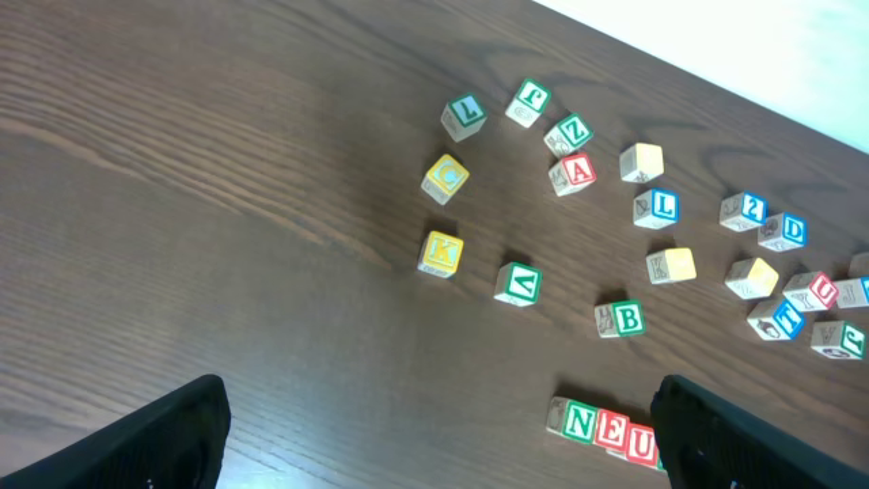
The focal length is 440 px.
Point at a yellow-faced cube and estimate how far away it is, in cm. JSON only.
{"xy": [441, 246], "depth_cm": 37.9}
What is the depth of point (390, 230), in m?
0.404
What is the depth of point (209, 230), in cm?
37.0
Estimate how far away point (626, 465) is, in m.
0.401
